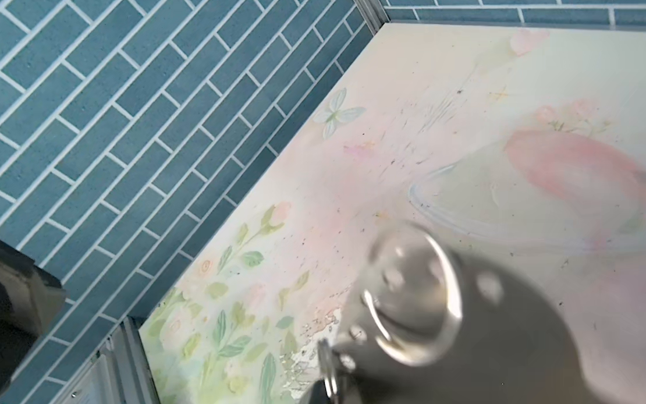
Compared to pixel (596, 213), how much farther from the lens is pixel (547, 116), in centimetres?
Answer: Depth difference is 8cm.
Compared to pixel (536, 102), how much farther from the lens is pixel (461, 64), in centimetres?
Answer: Depth difference is 11cm.
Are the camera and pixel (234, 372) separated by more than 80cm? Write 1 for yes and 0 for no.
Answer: 0
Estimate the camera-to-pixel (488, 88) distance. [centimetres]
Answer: Looks like 52cm.
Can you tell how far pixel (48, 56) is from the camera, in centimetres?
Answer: I'd estimate 54cm.
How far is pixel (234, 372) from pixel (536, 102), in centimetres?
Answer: About 49cm, straight-line.
